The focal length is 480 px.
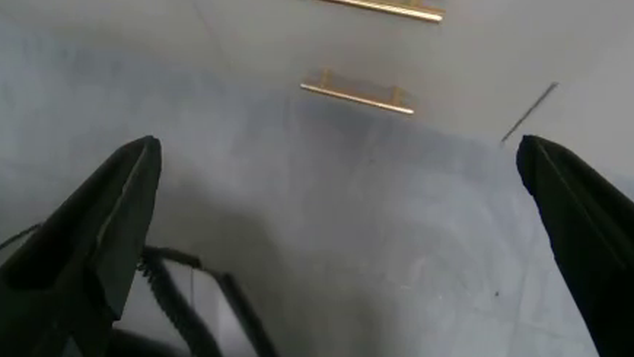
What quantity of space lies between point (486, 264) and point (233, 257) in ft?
1.286

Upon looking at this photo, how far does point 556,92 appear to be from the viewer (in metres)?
0.442

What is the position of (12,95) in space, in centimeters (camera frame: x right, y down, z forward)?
(-57.6, -15.7, 88.5)

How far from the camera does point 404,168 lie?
2.529 ft

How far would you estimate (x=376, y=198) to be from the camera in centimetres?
76.7

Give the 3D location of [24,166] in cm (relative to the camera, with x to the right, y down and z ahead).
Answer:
(-52.8, -2.1, 84.9)

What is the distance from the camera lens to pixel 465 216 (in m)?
0.749

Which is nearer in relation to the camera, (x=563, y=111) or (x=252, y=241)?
(x=563, y=111)

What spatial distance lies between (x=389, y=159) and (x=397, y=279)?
0.188m

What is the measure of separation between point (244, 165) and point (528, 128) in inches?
17.55

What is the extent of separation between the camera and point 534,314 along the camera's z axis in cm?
71.9

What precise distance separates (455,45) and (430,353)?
0.489 meters

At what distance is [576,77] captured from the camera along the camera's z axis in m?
0.411

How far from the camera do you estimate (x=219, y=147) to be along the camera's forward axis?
0.809 metres

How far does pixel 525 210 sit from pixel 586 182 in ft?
2.232

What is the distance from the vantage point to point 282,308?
2.507 feet

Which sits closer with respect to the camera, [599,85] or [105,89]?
[599,85]

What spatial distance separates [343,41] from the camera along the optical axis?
0.456 m

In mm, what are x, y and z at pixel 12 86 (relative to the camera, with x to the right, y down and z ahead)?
(-580, -175, 889)

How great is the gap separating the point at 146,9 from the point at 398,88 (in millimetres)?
287

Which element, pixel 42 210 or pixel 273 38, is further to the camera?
pixel 42 210
